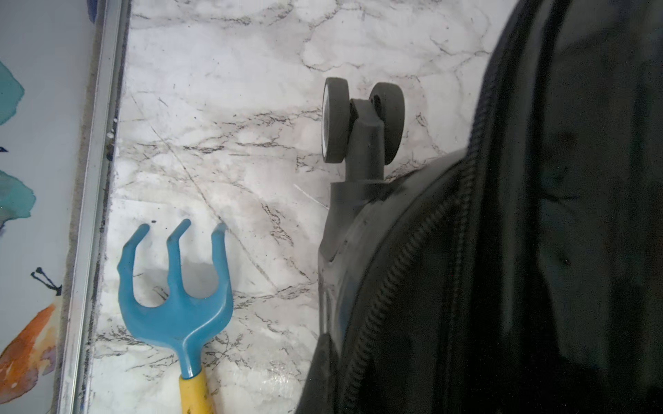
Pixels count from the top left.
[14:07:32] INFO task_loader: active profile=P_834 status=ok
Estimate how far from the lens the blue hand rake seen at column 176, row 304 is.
6.4 in.
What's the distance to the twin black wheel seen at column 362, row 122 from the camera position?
5.4 in.
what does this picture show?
it shows a toy-like blue and yellow hand rake next to part of a dark wheeled suitcase on a marble-look surface.
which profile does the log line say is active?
P_834
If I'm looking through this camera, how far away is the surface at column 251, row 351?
7.8 in.
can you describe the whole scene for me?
a shiny dark suitcase with a caster wheel takes up the right side, resting on a white marble-patterned surface. a small blue rake with a yellow handle lies to the left of it. along the left edge there's a metal strip and a pale surface with teal and orange painted shapes.
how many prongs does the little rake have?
three prongs
